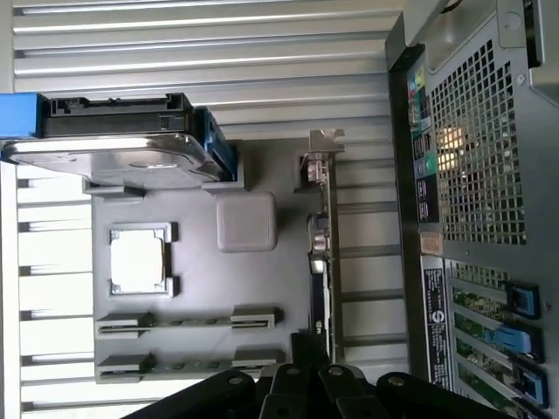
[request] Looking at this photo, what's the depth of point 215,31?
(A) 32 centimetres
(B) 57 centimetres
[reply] (A)
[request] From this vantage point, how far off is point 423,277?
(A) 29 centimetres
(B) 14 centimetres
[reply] (A)
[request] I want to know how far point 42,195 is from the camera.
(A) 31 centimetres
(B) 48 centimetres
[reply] (A)
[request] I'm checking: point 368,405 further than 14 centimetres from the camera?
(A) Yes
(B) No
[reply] (B)
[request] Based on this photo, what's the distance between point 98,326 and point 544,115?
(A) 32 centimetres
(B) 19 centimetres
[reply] (A)
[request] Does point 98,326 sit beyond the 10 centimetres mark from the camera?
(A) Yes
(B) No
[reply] (A)
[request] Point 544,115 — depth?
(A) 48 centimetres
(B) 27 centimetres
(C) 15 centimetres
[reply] (C)
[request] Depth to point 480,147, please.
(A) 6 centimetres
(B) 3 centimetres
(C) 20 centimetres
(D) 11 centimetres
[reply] (C)
